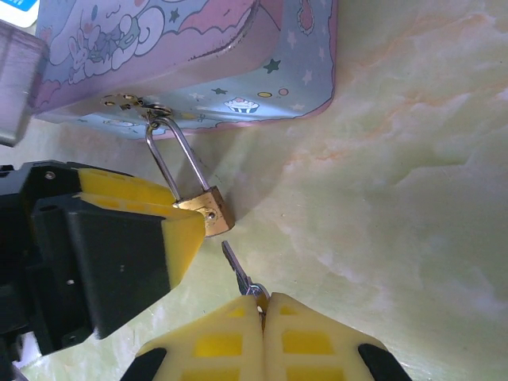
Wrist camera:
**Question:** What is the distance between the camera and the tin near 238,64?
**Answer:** It's roughly 0.108 meters from the lens.

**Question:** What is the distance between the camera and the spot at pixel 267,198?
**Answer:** It's roughly 0.171 meters from the lens.

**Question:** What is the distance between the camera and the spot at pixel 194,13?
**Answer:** It's roughly 0.109 meters from the lens.

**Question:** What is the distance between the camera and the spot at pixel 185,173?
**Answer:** It's roughly 0.210 meters from the lens.

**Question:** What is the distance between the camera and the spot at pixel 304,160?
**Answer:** It's roughly 0.161 meters from the lens.

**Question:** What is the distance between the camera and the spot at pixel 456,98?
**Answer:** It's roughly 0.125 meters from the lens.

